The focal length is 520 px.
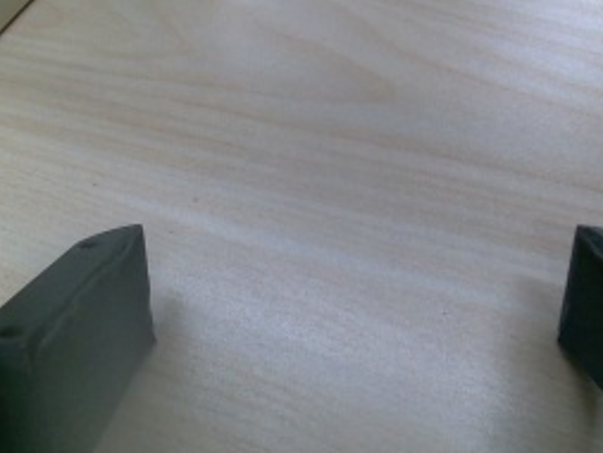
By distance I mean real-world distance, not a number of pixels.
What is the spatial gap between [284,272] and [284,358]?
0.023 meters

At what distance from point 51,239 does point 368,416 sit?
3.92 inches

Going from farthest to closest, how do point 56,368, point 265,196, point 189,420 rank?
point 265,196 > point 189,420 > point 56,368

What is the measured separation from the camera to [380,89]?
17.2 cm

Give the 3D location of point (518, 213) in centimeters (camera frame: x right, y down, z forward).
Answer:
(6.2, -0.4, 14.7)

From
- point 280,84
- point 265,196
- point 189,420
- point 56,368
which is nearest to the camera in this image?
point 56,368

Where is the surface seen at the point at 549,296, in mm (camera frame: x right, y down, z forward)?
(65, 19, 135)

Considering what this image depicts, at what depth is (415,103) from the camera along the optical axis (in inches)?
6.65

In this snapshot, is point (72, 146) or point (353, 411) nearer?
point (353, 411)

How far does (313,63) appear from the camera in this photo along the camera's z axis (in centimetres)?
17.9

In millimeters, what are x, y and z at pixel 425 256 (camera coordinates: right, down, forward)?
(34, 8, 141)

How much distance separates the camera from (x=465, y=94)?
170 mm

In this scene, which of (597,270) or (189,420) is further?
(189,420)

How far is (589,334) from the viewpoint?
0.091m

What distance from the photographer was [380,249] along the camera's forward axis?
0.469 ft

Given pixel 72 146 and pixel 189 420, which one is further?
pixel 72 146

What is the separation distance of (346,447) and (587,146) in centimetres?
11.6

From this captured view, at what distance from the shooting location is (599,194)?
0.492 feet

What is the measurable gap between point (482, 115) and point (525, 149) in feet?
0.057

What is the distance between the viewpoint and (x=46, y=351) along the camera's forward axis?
0.217 feet

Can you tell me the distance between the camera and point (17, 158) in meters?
0.163

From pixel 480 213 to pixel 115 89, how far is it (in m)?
0.125

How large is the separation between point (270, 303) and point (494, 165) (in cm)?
8.0
